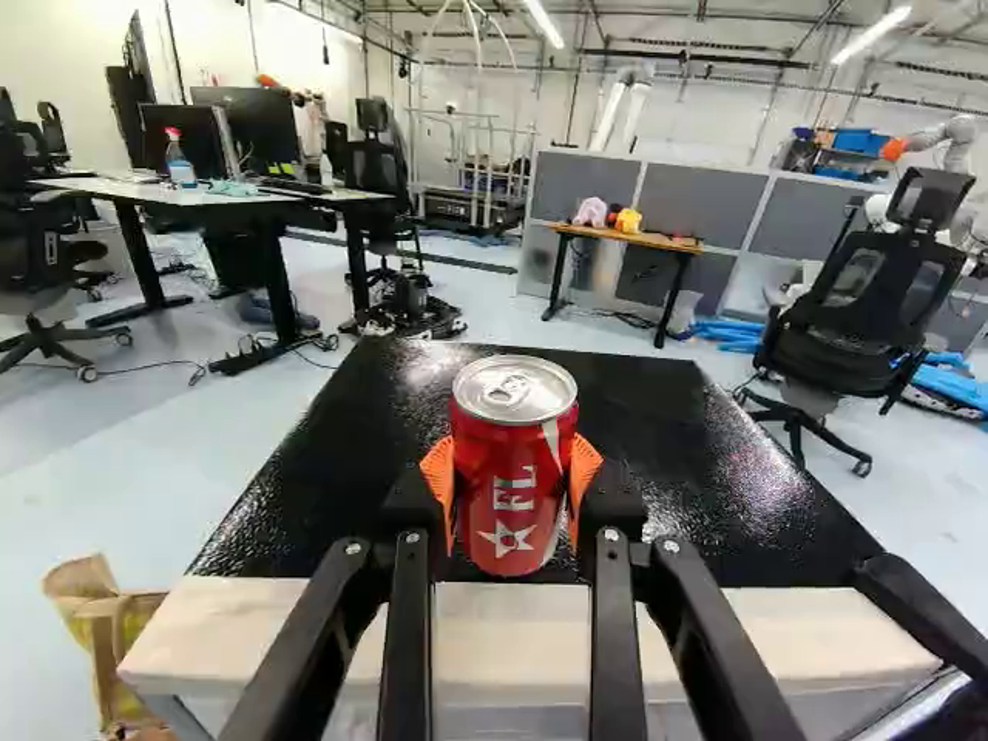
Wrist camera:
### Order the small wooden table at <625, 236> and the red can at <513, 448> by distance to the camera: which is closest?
the red can

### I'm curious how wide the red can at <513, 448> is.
0.05 metres

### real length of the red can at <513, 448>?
0.12 metres

